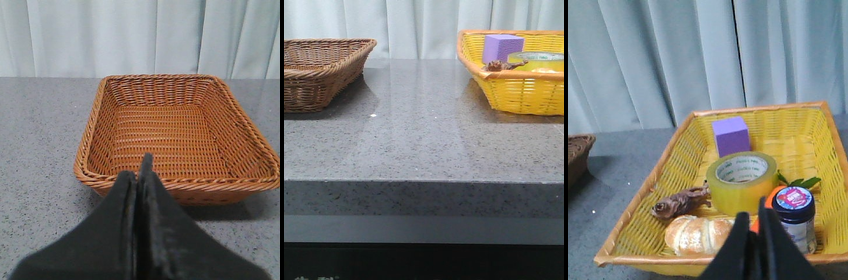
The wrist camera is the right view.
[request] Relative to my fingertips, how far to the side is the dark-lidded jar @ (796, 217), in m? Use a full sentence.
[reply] The arm's lateral step to align the jaws with the dark-lidded jar @ (796, 217) is 0.046 m right.
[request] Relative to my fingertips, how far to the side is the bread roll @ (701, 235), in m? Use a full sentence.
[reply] The arm's lateral step to align the jaws with the bread roll @ (701, 235) is 0.061 m left.
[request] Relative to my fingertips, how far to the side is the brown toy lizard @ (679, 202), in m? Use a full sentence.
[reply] The arm's lateral step to align the jaws with the brown toy lizard @ (679, 202) is 0.102 m left.
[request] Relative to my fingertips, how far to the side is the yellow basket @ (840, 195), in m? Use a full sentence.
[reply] The arm's lateral step to align the jaws with the yellow basket @ (840, 195) is 0.111 m right.
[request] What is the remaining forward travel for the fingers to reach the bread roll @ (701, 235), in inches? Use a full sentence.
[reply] The along-axis distance from the fingertips to the bread roll @ (701, 235) works out to 8.4 in.
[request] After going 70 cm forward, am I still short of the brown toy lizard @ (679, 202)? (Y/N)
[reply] N
